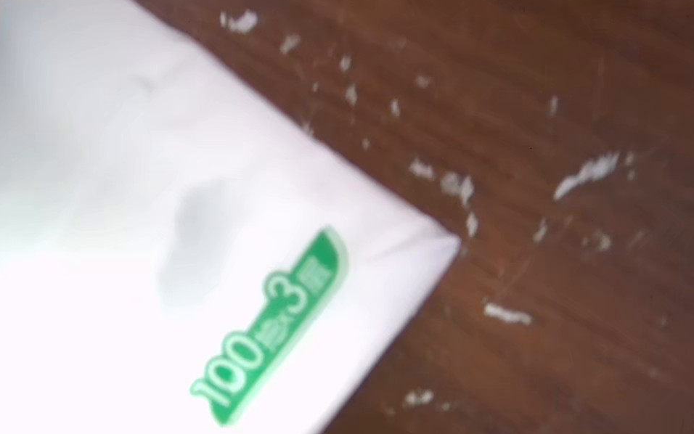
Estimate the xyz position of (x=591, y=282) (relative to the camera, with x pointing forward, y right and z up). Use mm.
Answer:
(121, 52, -15)

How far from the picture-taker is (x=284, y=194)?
2.69 inches

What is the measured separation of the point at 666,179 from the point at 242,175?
9.8 centimetres

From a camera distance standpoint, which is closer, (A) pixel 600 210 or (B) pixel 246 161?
(B) pixel 246 161

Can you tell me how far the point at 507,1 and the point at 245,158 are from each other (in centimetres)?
8.6

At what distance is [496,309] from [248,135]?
0.075 metres

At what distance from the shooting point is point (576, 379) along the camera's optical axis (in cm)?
11.9

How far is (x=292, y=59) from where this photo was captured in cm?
12.9

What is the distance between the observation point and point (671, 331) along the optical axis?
12.0cm

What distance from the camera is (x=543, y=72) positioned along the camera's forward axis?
127 millimetres

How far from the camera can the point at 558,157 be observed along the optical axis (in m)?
0.125

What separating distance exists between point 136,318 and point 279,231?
2.3 centimetres

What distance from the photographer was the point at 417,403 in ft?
0.387

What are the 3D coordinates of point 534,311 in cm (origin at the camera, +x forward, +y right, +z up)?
(12.1, 4.1, -2.1)

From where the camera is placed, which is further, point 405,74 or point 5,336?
point 405,74

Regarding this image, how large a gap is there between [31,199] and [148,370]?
0.029 m

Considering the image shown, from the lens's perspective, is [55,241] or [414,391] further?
[414,391]

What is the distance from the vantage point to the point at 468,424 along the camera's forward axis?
0.385 feet

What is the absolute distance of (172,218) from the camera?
65 millimetres

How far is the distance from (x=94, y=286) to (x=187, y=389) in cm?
1.9

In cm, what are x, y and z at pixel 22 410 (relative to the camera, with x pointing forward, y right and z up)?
(6.0, -4.7, -2.6)
